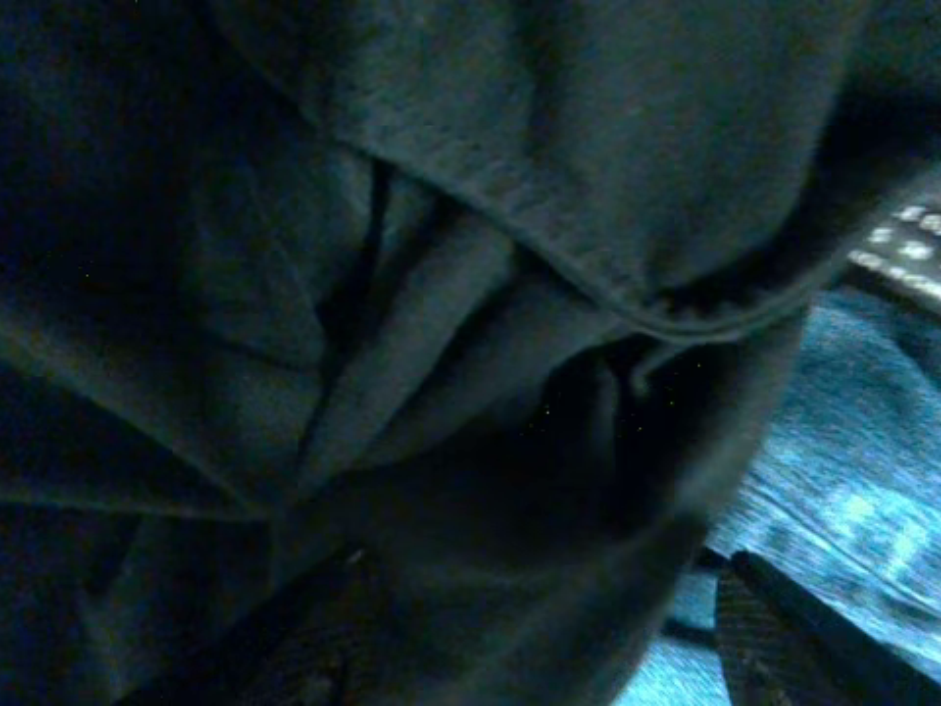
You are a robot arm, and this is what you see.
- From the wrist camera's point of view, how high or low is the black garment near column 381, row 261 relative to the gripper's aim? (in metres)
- Up 0.045 m
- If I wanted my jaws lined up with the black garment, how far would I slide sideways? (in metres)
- Left 0.023 m
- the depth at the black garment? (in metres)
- 0.091 m
